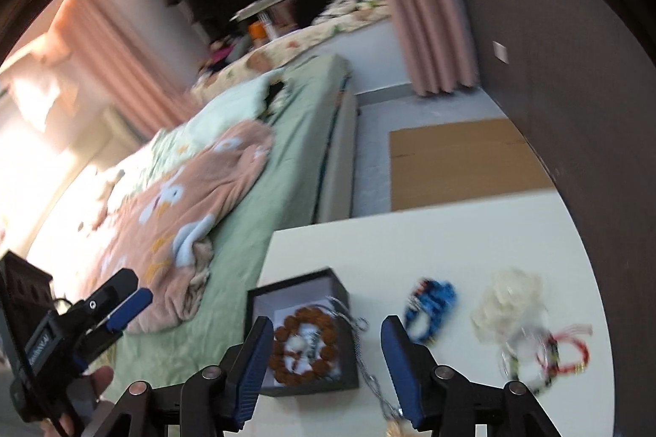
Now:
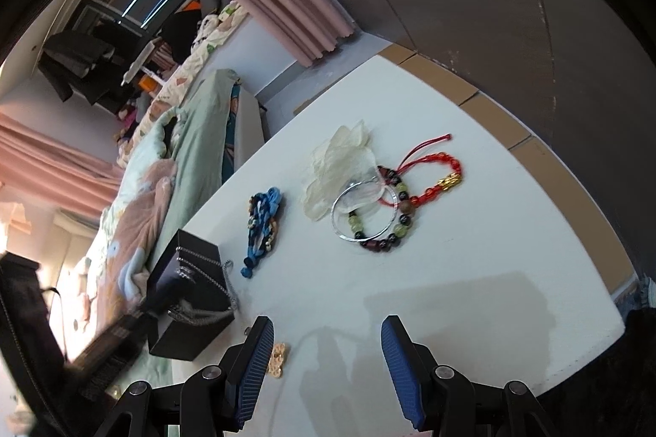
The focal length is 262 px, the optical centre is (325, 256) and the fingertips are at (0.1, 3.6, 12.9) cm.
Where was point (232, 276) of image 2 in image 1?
[364, 339]
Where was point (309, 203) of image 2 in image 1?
[484, 327]
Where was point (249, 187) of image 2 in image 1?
[395, 244]
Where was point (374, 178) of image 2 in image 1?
[539, 337]
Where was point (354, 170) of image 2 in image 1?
[527, 320]
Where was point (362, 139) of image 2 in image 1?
[542, 299]
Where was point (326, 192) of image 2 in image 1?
[498, 323]
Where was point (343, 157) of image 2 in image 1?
[522, 304]
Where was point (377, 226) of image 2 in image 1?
[527, 376]
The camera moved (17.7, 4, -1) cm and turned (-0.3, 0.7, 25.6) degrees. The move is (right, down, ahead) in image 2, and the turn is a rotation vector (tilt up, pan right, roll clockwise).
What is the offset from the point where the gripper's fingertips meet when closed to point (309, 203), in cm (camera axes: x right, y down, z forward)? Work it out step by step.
In image 1: (484, 327)
Lens distortion: too large to triangulate
Depth by eye ≈ 22.0 cm
Right of the camera = (x − centre x) × depth ÷ focal length = (309 − 325) × 22.0 ÷ 262 = -1.3 cm
Down from the camera = (y − centre y) × depth ÷ focal length = (203 − 256) × 22.0 ÷ 262 = -4.5 cm
Offset = (right, down, depth) − fingertips = (-1.3, -4.5, 22.0) − (0.1, 3.6, 12.9) = (-1.4, -8.1, 9.1) cm
Between the fingers? no
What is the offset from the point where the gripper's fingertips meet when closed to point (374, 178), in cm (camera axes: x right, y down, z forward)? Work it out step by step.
In image 1: (539, 337)
Lens distortion: too large to triangulate
Depth by eye ≈ 19.0 cm
Right of the camera ≈ 3.7 cm
Down from the camera ≈ -5.9 cm
Offset = (right, down, depth) − fingertips = (3.7, -5.9, 19.0) − (0.1, 3.6, 12.9) = (3.6, -9.5, 6.1) cm
Between the fingers? no
